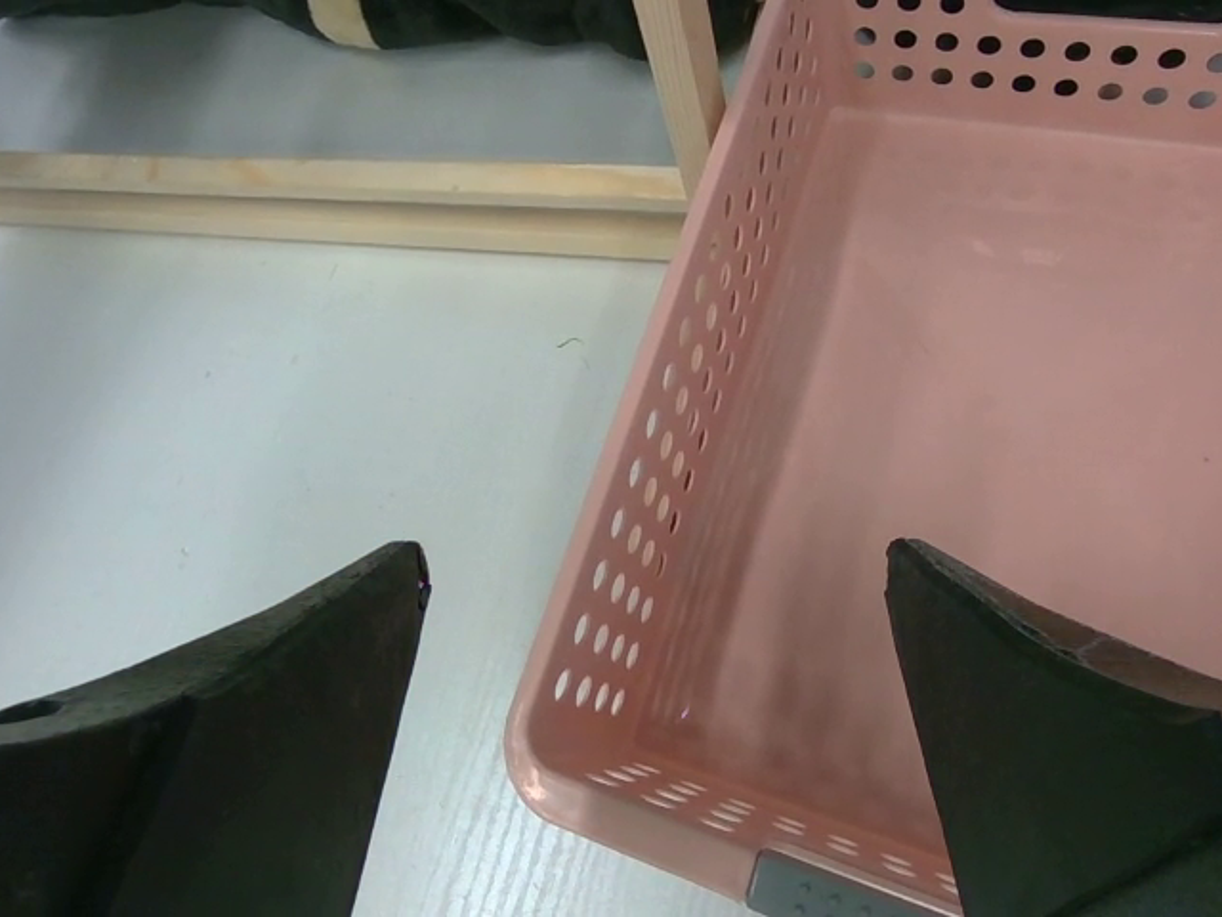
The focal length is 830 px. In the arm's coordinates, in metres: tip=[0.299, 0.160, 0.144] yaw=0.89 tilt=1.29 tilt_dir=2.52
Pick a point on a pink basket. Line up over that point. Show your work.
Pink basket: at (1058, 339)
Where the gripper would land: (735, 665)
Offset right in the image ≈ 0.119 m
Offset up in the image ≈ 0.108 m
Image right, in the arm's axes = (cos(yaw), sin(yaw)) = (cos(0.89), sin(0.89)) = (0.629, 0.777)
Image up, in the arm's axes = (-sin(yaw), cos(yaw)) = (-0.777, 0.629)
Move = offset right × image right + offset up × image up = 0.119 × (0.629, 0.777) + 0.108 × (-0.777, 0.629) = (-0.009, 0.160) m
New position = tip + move = (0.299, 0.160) + (-0.009, 0.160) = (0.290, 0.320) m
Distance to move = √((-0.009)² + 0.160²) = 0.160 m
Lined up before the move (within 0.02 m)? 0.160 ≥ 0.02, so no
